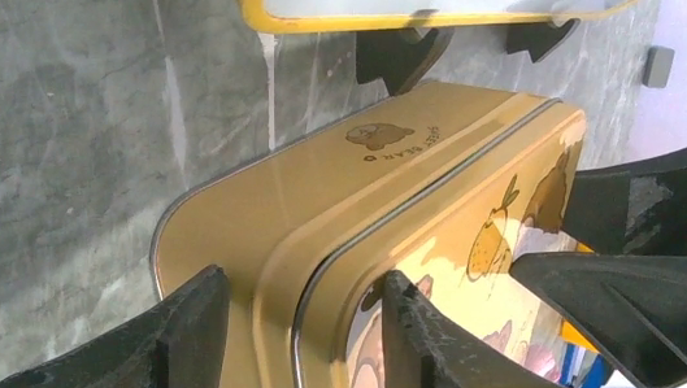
Operator: checking depth order, the spot at pixel (x=473, y=168) or the spot at pixel (x=526, y=53) nearer the camera?
Robot: spot at pixel (x=473, y=168)
Operator: Work out how far the spot at pixel (x=285, y=269) is from the camera's viewpoint. Use inches. Number only.
Robot: 5.6
Operator: What's the depth of the spot at pixel (x=509, y=59) in this frame? Use inches. Number only.
Robot: 13.6
Operator: Tell me how far into the scene the spot at pixel (x=618, y=351) sits, measured from the camera. Use inches. Number only.
Robot: 9.5
